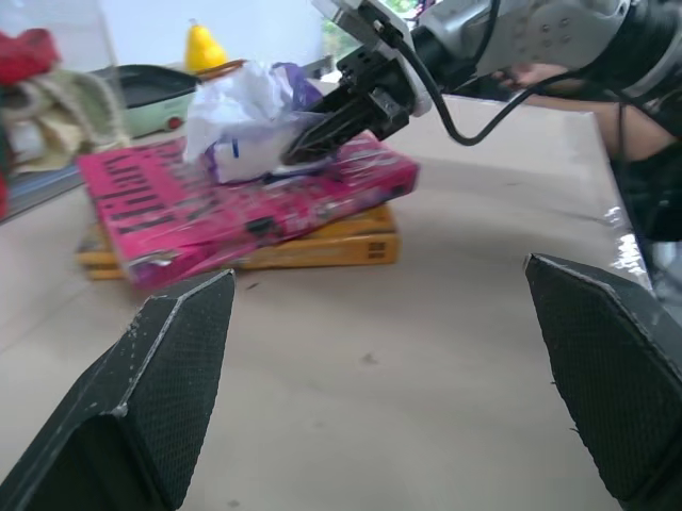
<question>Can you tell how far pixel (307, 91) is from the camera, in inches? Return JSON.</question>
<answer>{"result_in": 12.6}</answer>
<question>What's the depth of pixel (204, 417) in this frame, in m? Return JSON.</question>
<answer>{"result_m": 0.080}</answer>
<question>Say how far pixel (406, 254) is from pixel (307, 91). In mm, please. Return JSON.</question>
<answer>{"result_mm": 147}</answer>
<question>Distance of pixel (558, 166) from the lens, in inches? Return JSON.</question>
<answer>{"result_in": 18.9}</answer>
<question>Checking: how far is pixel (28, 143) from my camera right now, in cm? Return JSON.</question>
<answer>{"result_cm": 36.4}</answer>
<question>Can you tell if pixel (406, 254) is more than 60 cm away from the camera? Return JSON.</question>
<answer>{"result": false}</answer>
